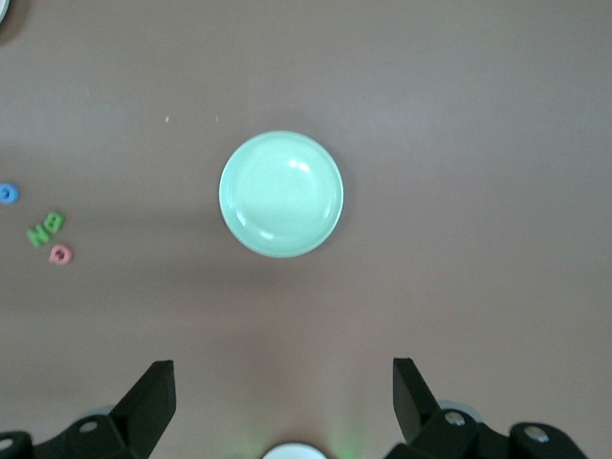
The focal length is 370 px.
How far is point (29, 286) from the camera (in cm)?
66.1
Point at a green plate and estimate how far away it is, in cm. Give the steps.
Position in the image: (281, 191)
Edge pixels: (281, 131), (281, 256)
Apparent size = 256 - 131 = 125 px
Actual size: about 20.1 cm
Depth = focal length * actual size / apparent size = 370 * 20.1 / 125 = 59.5 cm
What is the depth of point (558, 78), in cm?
56.5
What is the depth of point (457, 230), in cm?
61.5
